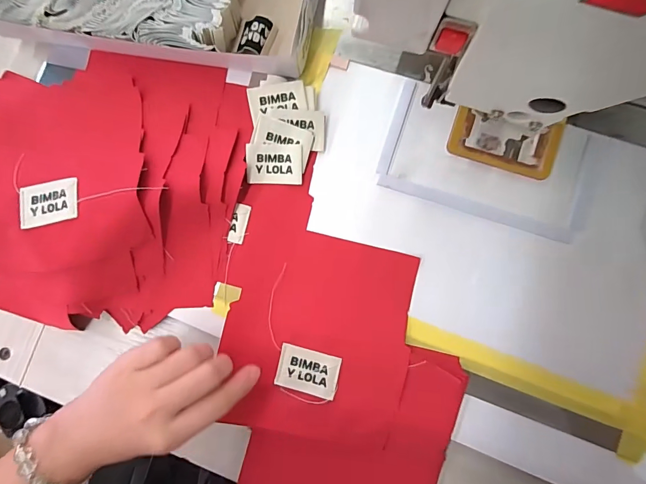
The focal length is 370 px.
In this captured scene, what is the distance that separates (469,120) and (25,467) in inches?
15.91

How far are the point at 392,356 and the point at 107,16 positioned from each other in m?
0.384

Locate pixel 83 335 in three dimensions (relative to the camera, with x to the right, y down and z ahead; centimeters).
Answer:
(-23.0, 8.9, 33.8)

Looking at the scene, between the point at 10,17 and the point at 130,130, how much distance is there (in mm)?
162

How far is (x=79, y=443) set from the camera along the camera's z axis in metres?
0.240

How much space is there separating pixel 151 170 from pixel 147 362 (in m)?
0.150

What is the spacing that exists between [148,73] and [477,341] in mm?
379

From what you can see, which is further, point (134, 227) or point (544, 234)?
point (544, 234)

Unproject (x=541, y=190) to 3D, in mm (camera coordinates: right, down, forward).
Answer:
(181, -45, 323)

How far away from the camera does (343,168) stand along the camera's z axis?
32.6cm

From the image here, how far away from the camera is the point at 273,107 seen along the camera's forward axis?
1.024 feet

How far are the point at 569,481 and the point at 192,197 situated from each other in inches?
14.84

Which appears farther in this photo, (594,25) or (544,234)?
(544,234)

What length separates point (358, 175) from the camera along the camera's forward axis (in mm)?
325

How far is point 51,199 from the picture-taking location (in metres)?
0.276

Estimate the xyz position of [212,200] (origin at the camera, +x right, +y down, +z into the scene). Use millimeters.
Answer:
(-95, -36, 304)

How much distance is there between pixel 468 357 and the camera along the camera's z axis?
31.8 centimetres

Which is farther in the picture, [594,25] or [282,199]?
[282,199]

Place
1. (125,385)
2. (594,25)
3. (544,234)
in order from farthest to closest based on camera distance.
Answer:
(544,234) → (125,385) → (594,25)

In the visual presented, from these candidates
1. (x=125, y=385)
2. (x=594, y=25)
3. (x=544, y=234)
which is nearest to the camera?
(x=594, y=25)

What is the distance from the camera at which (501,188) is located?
32.5 cm

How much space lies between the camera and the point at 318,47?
1.069 ft

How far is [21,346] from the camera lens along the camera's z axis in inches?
13.24
